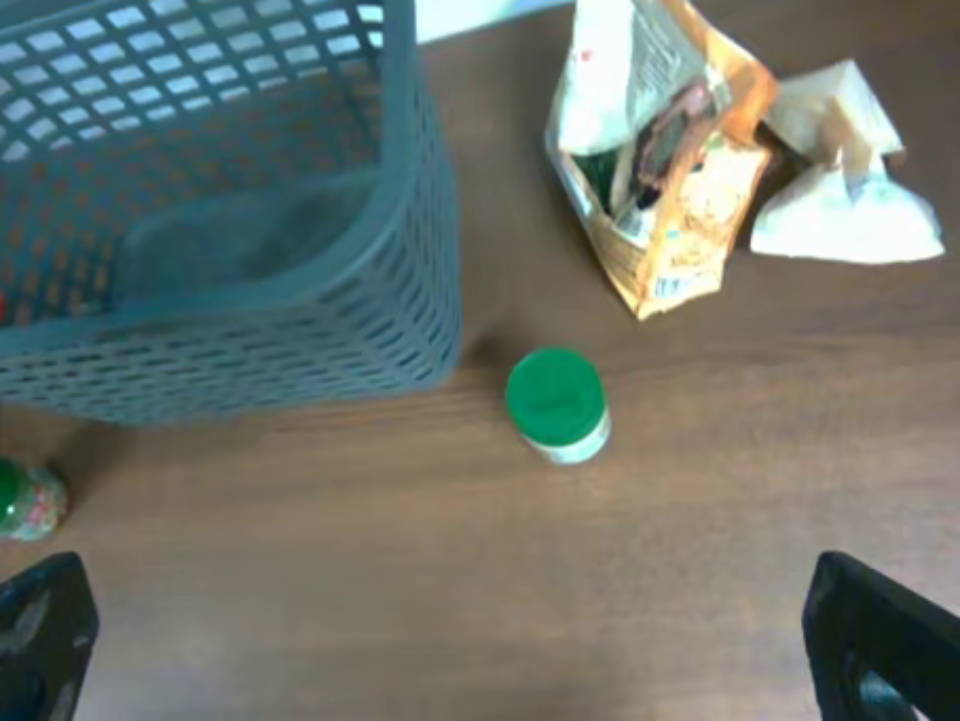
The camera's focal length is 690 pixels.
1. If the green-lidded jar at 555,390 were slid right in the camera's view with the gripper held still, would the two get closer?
no
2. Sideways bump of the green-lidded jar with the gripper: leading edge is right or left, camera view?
right
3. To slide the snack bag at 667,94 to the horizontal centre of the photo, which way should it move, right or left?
left
